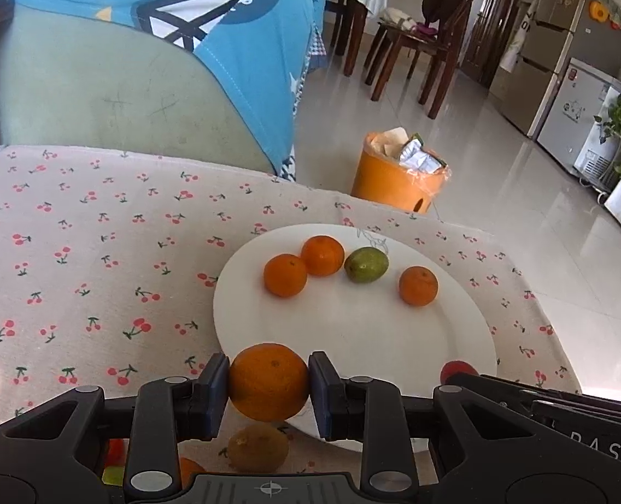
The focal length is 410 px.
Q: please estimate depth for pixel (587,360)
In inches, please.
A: about 34.6 in
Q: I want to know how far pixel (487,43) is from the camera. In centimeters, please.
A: about 411.5 cm
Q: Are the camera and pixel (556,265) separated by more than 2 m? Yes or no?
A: no
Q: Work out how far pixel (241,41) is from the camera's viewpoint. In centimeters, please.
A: about 32.0 cm
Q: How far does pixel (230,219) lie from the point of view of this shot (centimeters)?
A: about 34.9 cm
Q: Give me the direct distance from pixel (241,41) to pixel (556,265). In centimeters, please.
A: about 130.9 cm
